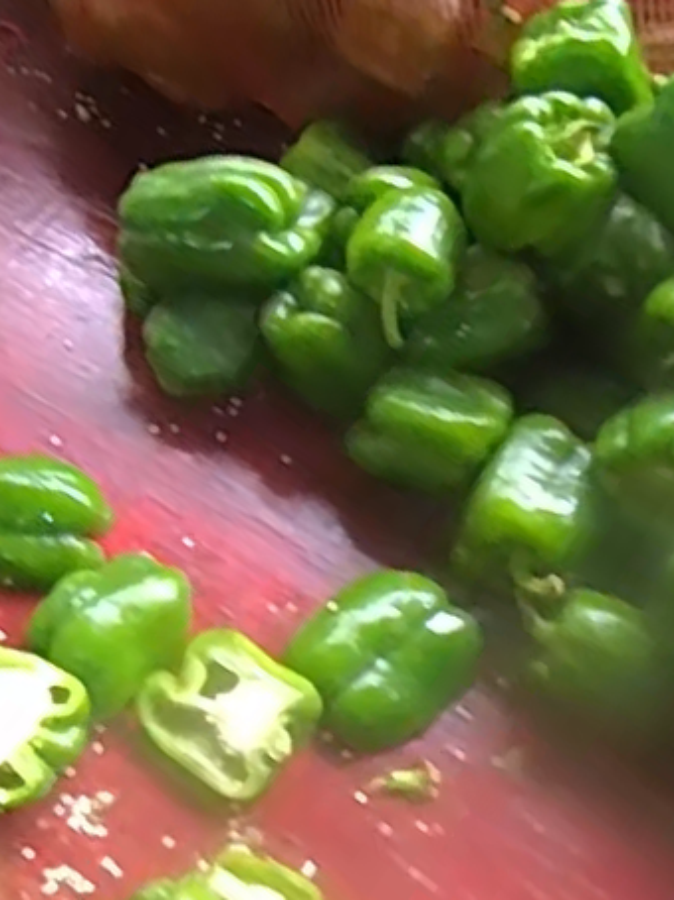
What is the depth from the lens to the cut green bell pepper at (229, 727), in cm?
56.0
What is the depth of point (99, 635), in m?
0.561
